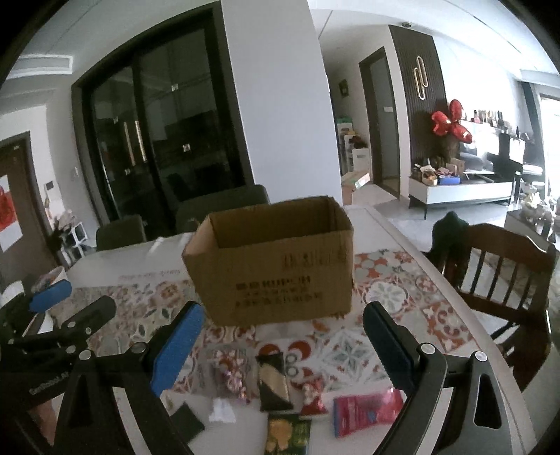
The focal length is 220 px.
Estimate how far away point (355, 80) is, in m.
2.691
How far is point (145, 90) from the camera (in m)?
1.093
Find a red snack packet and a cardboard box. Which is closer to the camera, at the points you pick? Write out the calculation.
Red snack packet: at (314, 406), depth ≈ 18.5 cm
Cardboard box: at (277, 263), depth ≈ 26.6 cm
Comparison: 18.5 < 26.6
Closer to the camera: red snack packet
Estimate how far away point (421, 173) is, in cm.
187.2
